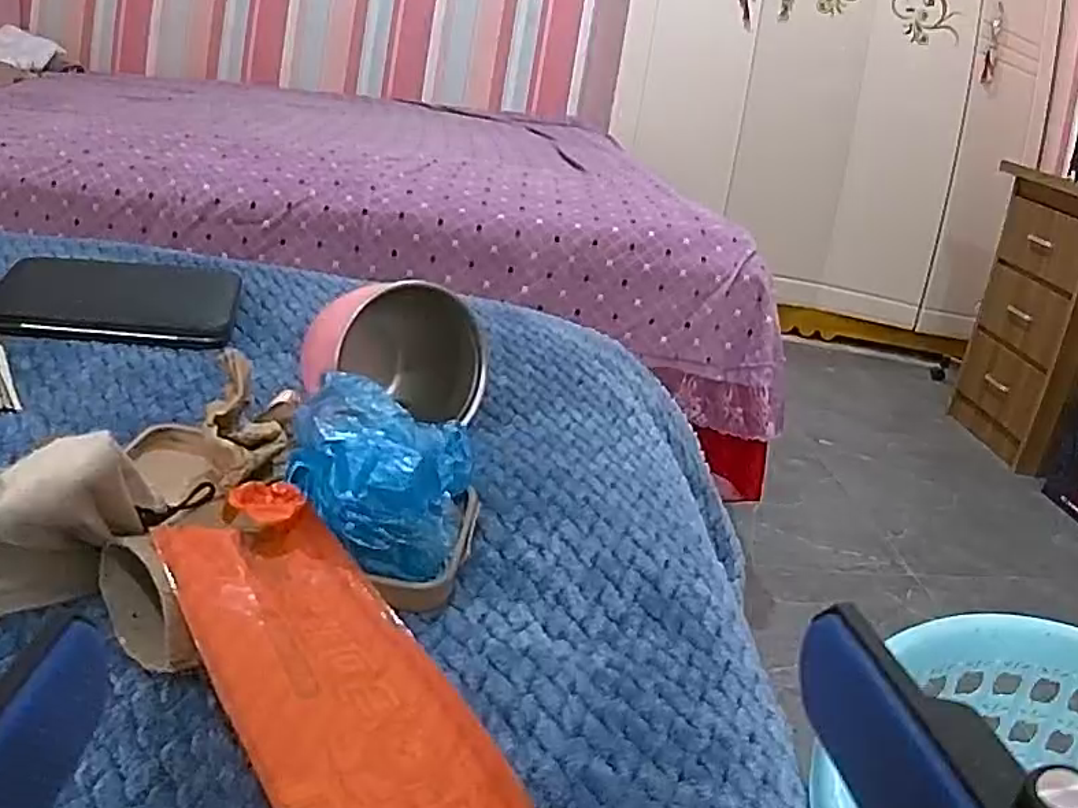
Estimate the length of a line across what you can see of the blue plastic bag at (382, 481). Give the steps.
True span ≈ 6.5 cm
Opposite edges: (299, 440), (463, 522)
Span in pixels = √((463 − 299)² + (522 − 440)²) = 183 px
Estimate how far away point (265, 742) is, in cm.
19.0
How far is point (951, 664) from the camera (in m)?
0.300
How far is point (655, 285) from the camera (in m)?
1.107
